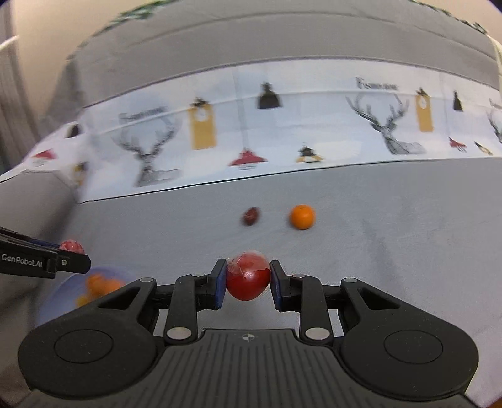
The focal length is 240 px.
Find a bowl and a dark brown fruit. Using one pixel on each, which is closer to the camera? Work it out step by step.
Bowl: at (59, 292), depth ~ 26.5 cm
Dark brown fruit: at (251, 215), depth ~ 36.5 cm
Depths: 26.5 < 36.5
Closer: bowl
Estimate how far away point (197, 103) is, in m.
0.53
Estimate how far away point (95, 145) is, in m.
0.55
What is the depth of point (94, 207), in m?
0.47
